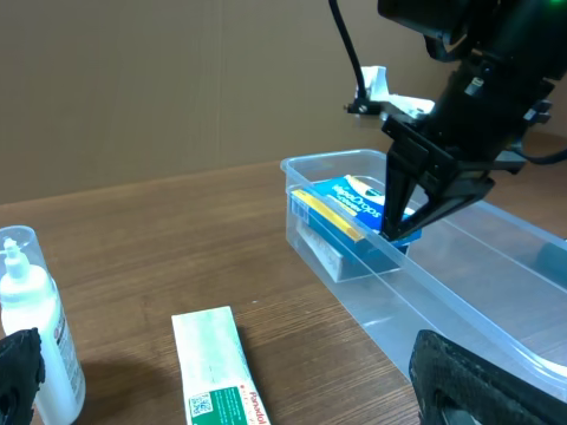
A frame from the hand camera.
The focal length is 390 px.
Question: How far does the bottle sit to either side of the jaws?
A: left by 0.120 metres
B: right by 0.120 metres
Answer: A

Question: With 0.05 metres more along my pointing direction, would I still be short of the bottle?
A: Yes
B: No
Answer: A

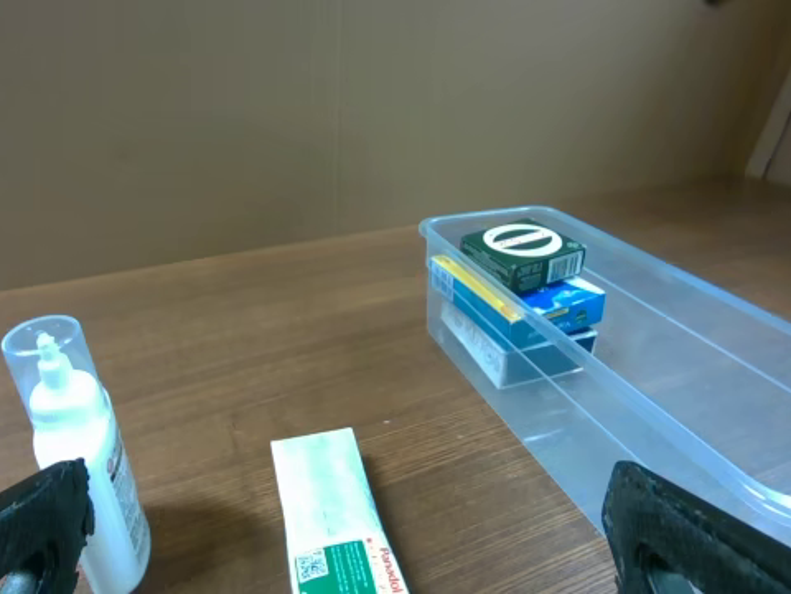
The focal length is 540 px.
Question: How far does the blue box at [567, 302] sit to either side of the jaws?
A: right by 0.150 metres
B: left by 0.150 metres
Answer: A

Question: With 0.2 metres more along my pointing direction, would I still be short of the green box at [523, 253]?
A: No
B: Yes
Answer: B

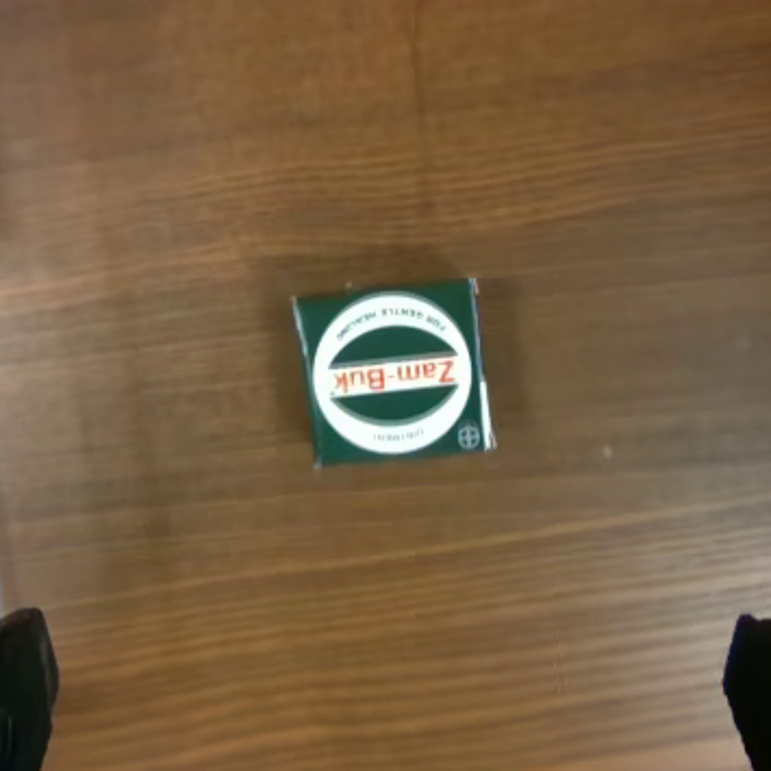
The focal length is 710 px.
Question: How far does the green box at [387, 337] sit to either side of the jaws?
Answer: left by 0.008 metres

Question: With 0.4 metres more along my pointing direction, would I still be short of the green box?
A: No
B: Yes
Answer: A

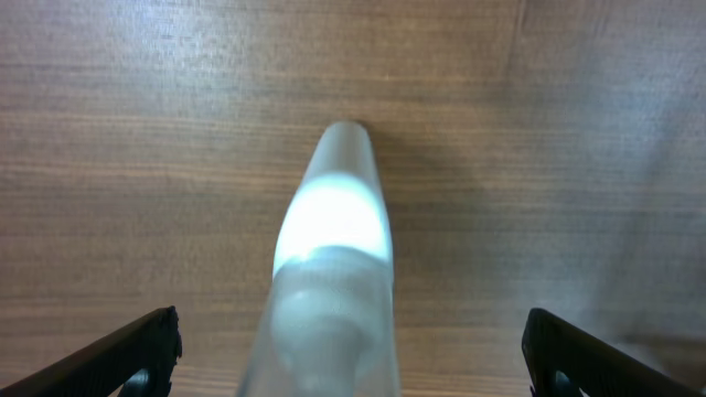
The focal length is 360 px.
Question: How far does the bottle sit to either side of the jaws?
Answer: left by 0.007 metres

